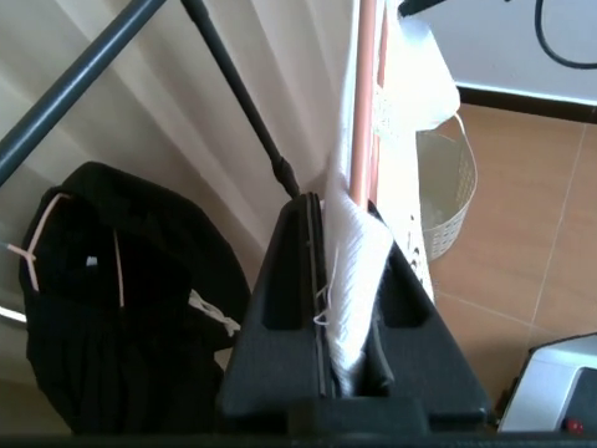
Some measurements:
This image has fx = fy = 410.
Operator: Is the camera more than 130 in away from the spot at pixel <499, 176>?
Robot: no
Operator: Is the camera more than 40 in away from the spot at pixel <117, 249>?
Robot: no
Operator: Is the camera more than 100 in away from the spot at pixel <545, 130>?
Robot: no
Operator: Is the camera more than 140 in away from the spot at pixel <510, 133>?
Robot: no
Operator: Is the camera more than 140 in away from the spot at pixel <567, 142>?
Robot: no
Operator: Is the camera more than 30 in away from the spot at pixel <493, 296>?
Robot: yes
